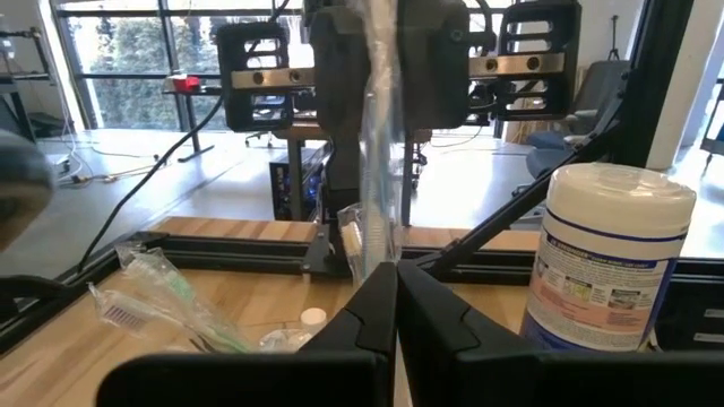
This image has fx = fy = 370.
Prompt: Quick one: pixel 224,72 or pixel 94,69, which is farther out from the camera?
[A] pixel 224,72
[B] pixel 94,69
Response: [B]

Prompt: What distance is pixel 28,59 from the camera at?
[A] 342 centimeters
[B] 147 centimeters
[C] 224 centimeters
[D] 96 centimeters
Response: [A]

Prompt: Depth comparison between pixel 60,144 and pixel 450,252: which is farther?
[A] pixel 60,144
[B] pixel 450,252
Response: [A]

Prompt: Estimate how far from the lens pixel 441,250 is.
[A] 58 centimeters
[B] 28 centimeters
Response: [A]

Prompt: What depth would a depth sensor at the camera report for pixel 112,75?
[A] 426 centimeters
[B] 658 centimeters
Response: [A]

